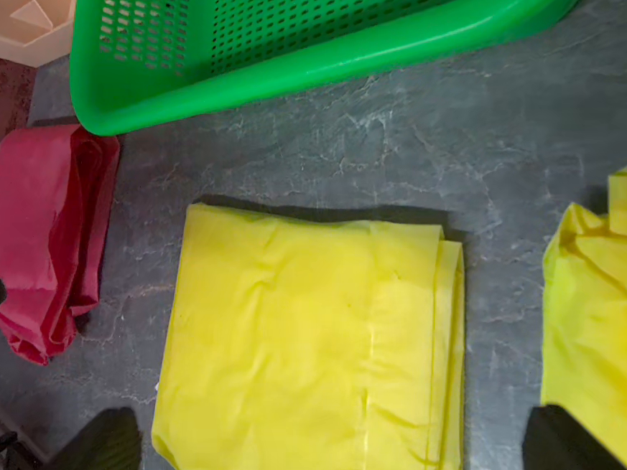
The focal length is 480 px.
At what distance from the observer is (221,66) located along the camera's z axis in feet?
1.298

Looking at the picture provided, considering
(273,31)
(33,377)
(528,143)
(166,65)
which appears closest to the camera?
(528,143)

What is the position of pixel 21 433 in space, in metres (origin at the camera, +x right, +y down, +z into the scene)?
(-0.331, 0.205, 0.588)

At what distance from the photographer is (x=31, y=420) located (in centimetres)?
57.2

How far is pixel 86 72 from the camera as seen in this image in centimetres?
35.7

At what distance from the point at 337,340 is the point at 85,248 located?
32.7 cm

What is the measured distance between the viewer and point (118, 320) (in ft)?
1.560

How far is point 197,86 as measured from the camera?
259 mm

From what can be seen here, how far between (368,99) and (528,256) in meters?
0.132

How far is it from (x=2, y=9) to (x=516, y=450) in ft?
2.218

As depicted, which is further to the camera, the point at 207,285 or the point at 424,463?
the point at 207,285

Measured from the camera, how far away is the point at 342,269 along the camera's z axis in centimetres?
29.2

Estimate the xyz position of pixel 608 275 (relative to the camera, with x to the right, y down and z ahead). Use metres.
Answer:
(0.117, 0.014, 0.192)

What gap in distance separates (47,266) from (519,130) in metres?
0.454

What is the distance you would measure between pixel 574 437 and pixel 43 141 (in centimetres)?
55.3

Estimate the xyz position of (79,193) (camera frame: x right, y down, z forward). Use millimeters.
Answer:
(-236, -42, 492)

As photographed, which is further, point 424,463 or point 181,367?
point 181,367

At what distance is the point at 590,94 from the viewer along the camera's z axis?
218mm

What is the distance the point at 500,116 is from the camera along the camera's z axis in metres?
0.246

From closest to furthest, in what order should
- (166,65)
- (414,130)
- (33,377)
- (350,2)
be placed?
1. (414,130)
2. (350,2)
3. (166,65)
4. (33,377)

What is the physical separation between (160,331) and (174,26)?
0.246 meters

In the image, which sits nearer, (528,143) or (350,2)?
(528,143)

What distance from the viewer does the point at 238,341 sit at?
1.132 feet
